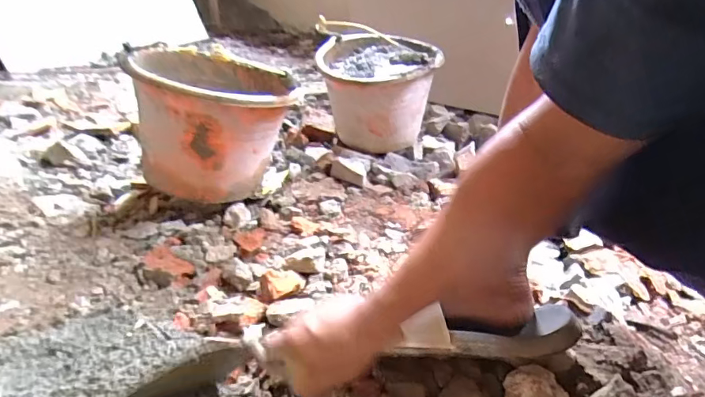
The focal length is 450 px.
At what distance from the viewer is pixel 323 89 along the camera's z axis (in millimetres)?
1298

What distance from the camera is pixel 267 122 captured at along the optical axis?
0.722m

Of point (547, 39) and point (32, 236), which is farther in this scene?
point (32, 236)

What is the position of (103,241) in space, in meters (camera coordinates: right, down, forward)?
(-0.365, 0.063, 0.721)

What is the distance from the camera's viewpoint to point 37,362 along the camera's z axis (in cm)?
51.5

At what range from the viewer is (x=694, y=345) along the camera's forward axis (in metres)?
0.561

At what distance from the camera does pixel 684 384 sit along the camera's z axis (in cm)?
51.9

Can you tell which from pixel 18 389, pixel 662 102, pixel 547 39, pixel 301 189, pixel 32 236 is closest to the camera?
pixel 662 102

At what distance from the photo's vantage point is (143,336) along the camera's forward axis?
0.546 metres

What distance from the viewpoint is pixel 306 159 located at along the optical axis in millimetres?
951

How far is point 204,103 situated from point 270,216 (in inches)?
8.31

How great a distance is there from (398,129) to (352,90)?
151mm

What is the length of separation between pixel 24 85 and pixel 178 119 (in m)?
0.877

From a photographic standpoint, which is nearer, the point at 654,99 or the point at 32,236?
the point at 654,99

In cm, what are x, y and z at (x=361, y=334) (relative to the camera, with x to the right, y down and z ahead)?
(0.9, 11.5, 38.8)

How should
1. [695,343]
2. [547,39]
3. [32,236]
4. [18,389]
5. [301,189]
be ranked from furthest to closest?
[301,189] → [32,236] → [695,343] → [18,389] → [547,39]

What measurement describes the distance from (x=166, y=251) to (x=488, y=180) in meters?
0.521

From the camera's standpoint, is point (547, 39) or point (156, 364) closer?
point (547, 39)

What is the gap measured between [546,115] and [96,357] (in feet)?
1.687

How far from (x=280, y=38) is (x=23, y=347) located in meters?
1.475

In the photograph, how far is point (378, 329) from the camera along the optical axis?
387 mm

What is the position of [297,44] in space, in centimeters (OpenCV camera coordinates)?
(-20.3, -58.8, 176.0)

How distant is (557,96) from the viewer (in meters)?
0.260
